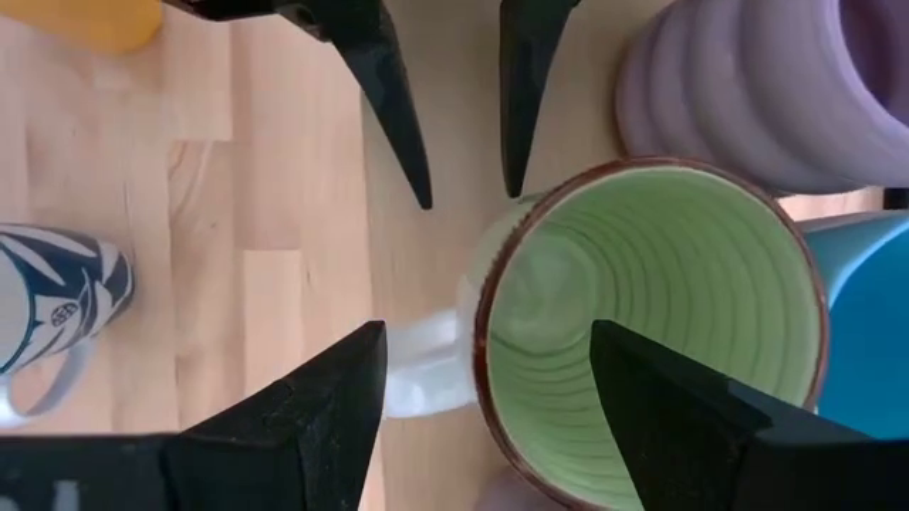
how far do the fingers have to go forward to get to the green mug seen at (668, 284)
0.047 m
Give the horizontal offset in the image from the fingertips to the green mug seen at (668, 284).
Right: 0.062 m
